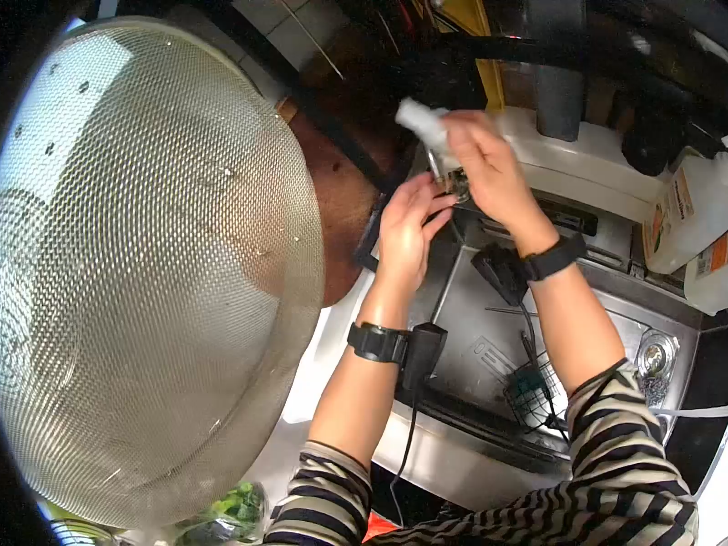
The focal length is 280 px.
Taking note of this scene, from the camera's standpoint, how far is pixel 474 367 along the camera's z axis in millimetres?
540

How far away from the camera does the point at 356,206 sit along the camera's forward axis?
36.6 centimetres

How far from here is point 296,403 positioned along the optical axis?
17.61 inches

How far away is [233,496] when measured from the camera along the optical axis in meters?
0.20

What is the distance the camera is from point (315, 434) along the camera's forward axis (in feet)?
0.87

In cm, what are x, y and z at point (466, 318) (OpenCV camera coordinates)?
(22.8, 10.2, 59.3)

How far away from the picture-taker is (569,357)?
213 mm

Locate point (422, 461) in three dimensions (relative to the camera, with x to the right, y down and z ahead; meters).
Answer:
(0.084, 0.301, 0.368)

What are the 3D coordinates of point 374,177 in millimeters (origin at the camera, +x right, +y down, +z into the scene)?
(12, -133, 375)

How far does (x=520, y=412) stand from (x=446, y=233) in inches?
16.97

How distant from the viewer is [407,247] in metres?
0.27

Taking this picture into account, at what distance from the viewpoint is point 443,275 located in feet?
2.04

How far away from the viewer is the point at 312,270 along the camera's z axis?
0.15 m
